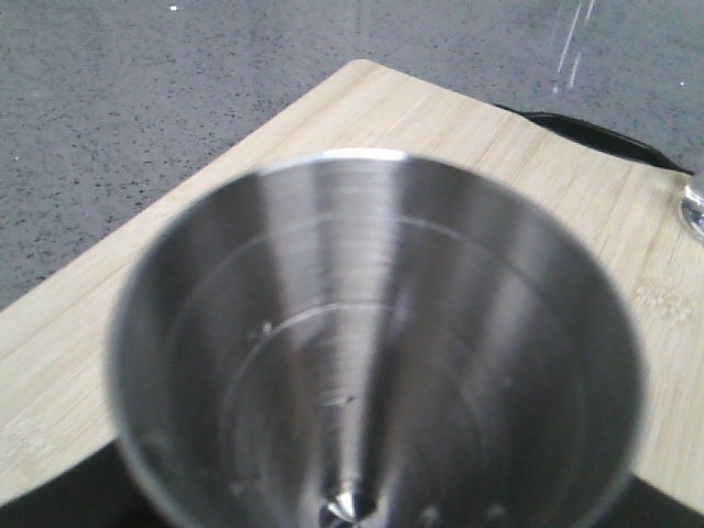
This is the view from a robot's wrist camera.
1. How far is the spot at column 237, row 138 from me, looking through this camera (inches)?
11.3 inches
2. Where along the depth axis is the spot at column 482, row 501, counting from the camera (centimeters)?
7.3 centimeters
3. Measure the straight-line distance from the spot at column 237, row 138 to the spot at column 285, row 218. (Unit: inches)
9.1 inches
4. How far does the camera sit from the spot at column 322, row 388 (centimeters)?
9.3 centimeters
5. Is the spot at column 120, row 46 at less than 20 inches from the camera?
yes
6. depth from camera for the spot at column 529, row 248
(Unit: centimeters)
6.8 centimeters
